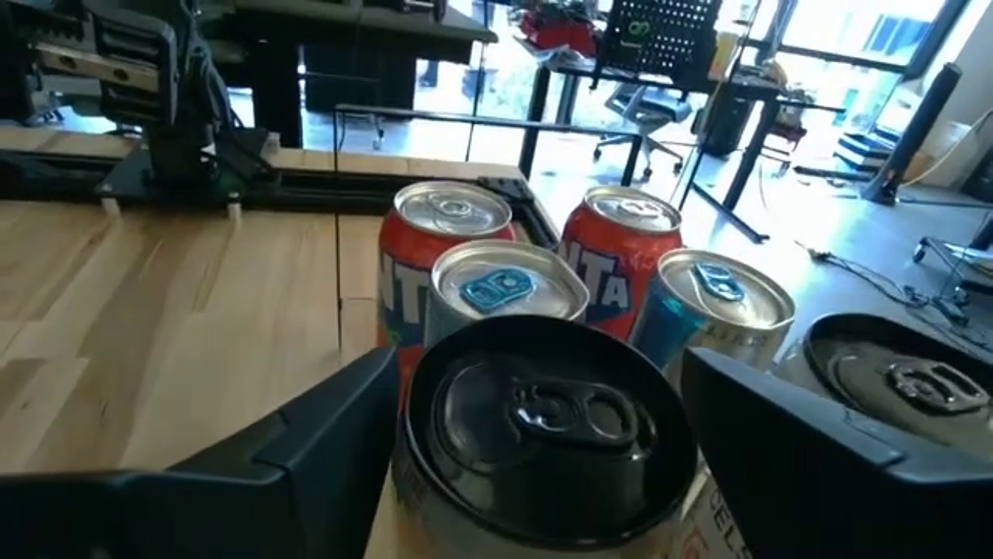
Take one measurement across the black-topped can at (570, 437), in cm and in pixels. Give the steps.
Physical size: about 5.3 cm
Endpoints: (397, 437), (691, 437)
Apparent size = 691 - 397 = 294 px
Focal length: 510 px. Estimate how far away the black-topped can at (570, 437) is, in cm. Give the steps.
Distance = focal length * physical size / apparent size = 510 * 5.3 / 294 = 9.2 cm
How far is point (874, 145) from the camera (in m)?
4.053
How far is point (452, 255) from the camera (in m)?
0.175
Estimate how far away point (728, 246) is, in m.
2.785
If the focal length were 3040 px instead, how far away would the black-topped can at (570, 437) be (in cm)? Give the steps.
Distance = focal length * physical size / apparent size = 3040 * 5.3 / 294 = 54.8 cm
